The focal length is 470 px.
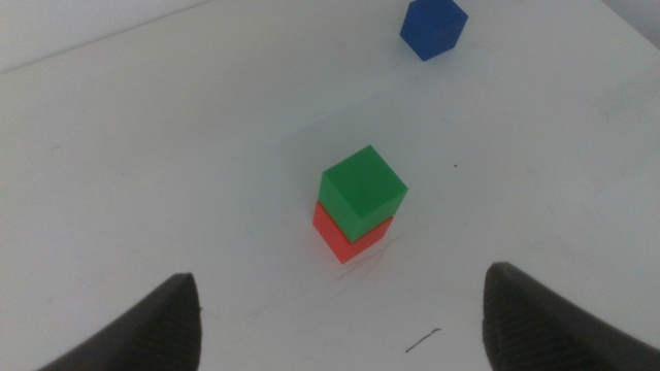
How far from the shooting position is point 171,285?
0.354 feet

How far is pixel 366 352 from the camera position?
394 mm

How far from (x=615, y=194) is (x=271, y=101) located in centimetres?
38.1

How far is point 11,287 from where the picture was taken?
398mm

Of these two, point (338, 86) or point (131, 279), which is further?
point (338, 86)

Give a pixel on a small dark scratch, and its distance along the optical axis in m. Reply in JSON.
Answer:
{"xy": [422, 339], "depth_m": 0.404}

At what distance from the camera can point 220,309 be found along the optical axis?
402 mm

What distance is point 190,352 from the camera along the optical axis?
0.112 m

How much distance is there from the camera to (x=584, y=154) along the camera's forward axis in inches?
20.49

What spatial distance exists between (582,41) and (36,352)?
696mm

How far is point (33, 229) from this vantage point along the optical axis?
0.424m

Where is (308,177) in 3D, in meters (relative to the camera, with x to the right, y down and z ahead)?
(-0.021, -0.008, 0.473)

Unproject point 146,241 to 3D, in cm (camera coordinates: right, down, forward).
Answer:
(-16.6, 5.1, 42.7)

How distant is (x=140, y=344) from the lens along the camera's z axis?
0.088 meters

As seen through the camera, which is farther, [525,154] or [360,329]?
[525,154]

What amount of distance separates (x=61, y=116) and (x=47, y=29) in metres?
0.098

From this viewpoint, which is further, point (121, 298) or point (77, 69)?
point (77, 69)

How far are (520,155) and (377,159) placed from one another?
0.226 metres
